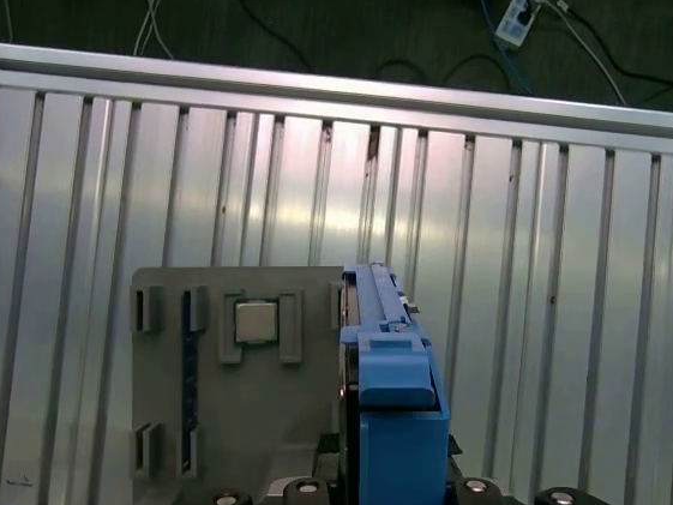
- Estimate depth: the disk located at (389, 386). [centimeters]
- Around 10.5 centimetres.
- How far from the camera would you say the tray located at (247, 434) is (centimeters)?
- Maybe 37.6 centimetres.
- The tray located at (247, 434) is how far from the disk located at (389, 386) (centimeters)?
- It comes to 30.6 centimetres.
